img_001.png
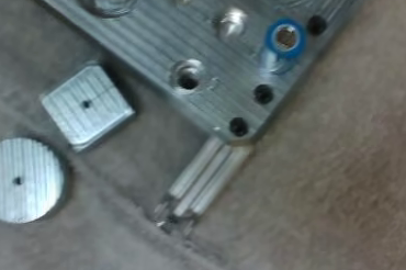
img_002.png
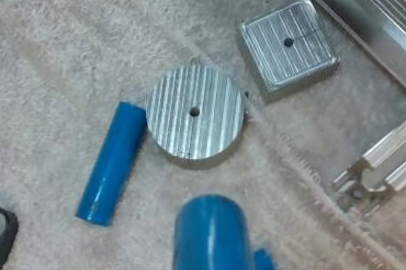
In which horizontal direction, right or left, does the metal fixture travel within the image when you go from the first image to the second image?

Right.

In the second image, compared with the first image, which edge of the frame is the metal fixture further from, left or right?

Left.

